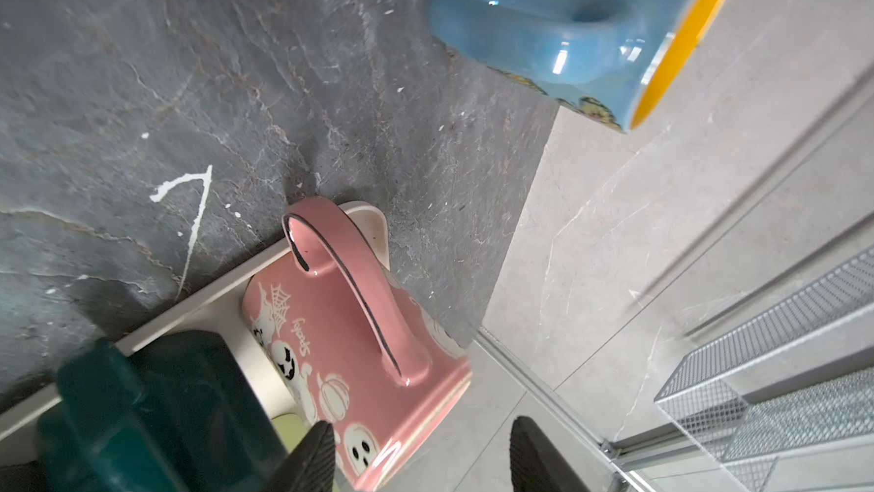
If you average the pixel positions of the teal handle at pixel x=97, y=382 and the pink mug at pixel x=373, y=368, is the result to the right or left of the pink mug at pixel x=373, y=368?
left
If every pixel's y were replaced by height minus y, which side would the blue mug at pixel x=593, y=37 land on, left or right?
right
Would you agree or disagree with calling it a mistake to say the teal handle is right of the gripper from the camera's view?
agree
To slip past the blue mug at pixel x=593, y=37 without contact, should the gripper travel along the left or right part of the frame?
left
